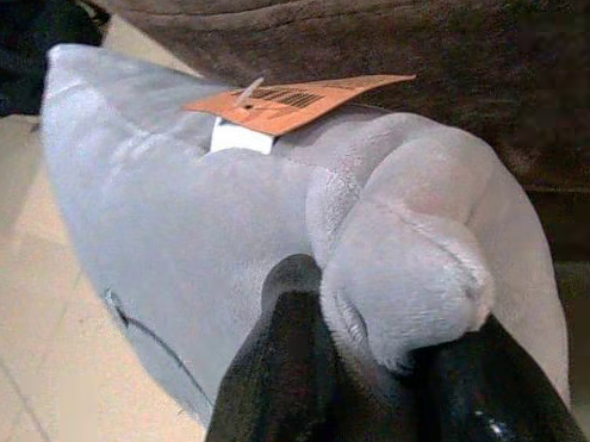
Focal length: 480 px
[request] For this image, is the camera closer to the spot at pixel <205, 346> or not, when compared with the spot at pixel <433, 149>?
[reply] nope
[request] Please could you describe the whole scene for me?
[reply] A soft, light grey plush item fills most of the view, with an orange tag and a white label attached along its upper edge. Two black gripper fingers come in from the bottom, on either side of a rounded, protruding part of the plush. Behind it there is a dark brown surface, and a light tiled floor shows on the left.
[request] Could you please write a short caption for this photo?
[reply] Two dark gripper fingers reach around part of a soft grey plush object that still has its tag attached.
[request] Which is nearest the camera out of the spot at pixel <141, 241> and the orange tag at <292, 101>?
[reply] orange tag at <292, 101>
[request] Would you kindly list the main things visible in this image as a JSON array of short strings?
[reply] ["grey plush object", "orange cardboard tag", "white label", "black gripper fingers", "dark brown surface", "light tiled floor"]
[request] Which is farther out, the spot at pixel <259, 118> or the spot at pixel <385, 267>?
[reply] spot at pixel <259, 118>
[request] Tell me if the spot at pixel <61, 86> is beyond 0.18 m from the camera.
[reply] yep
